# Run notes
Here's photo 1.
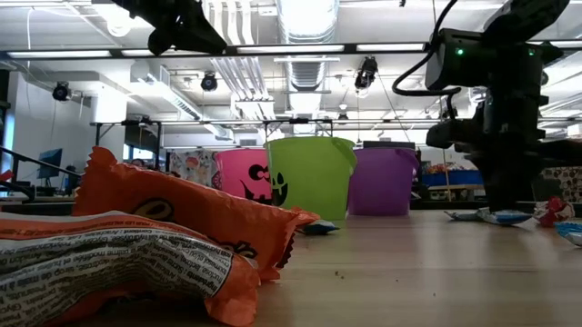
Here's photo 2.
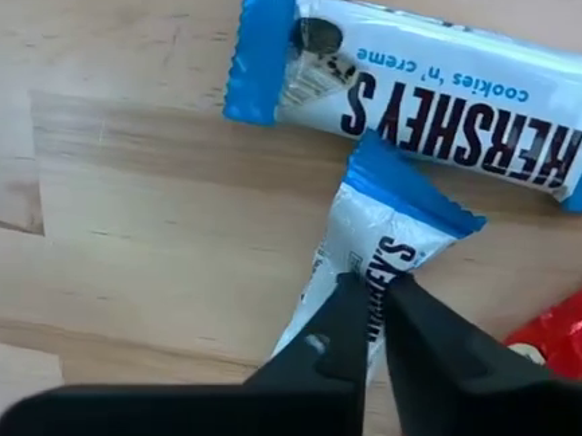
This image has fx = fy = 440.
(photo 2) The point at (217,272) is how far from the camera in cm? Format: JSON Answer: {"result_cm": 13.4}
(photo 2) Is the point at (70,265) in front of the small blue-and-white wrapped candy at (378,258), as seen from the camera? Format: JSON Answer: {"result": false}
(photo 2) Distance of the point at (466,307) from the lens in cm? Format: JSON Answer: {"result_cm": 11.6}
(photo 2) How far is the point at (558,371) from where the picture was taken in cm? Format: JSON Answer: {"result_cm": 9.4}
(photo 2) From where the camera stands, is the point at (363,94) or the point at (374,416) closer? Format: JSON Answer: {"result": "point at (363,94)"}
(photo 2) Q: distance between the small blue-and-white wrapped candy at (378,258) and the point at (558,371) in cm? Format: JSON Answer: {"result_cm": 4.9}
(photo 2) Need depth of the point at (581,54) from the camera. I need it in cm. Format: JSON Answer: {"result_cm": 9.1}
